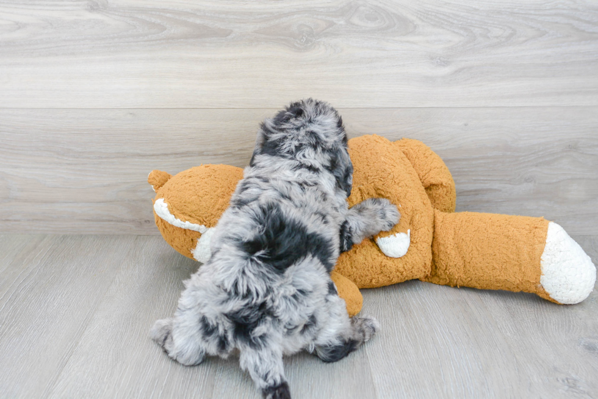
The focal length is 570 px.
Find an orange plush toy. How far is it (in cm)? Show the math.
Position in the image: (410, 239)
Endpoints: (154, 187), (590, 260)
Apparent span = sqrt((590 - 154)^2 + (260 - 187)^2) = 442 px
True span: about 56.0 cm
Distance from the camera = focal length * true span / apparent span = 570 * 56.0 / 442 = 72.2 cm
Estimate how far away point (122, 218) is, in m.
0.883
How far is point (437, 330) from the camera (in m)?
0.665
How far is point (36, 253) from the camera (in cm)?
84.4
